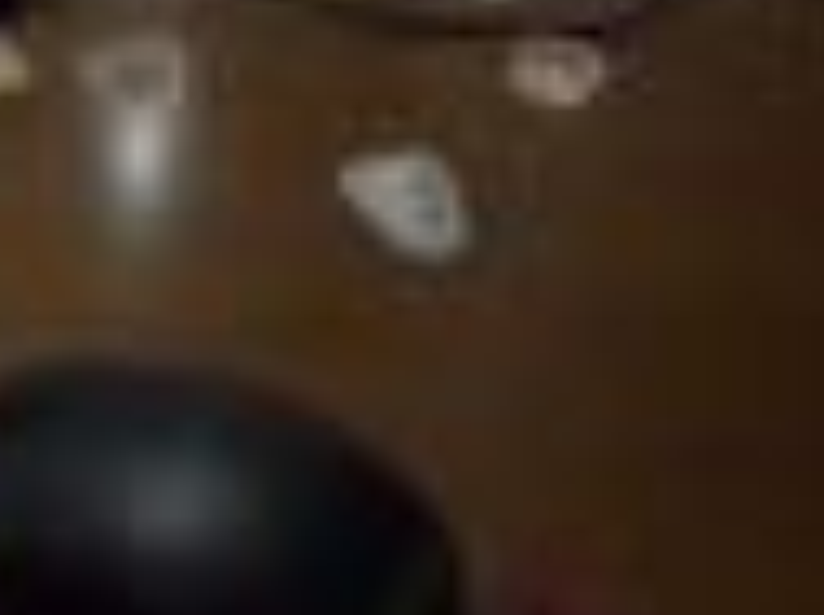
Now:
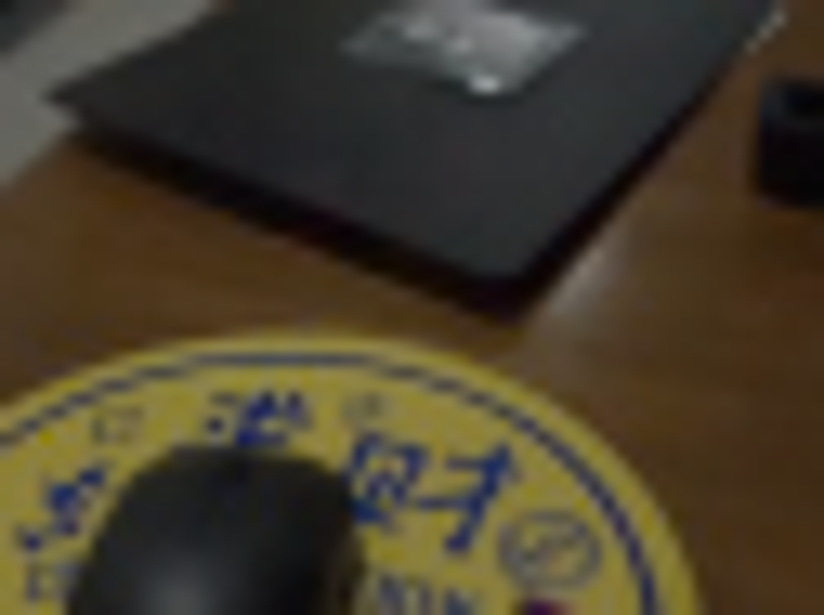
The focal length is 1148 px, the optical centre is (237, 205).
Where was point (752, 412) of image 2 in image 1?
out of view
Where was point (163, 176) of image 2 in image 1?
out of view
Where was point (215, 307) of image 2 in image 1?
out of view
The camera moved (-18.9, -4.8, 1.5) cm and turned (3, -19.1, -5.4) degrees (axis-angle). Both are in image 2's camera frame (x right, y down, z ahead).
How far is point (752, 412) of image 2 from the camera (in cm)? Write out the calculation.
Same point in image 1: out of view, so can't triangulate
Depth: about 31.9 cm
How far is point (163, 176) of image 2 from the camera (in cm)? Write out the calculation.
Same point in image 1: out of view, so can't triangulate
Depth: about 46.4 cm
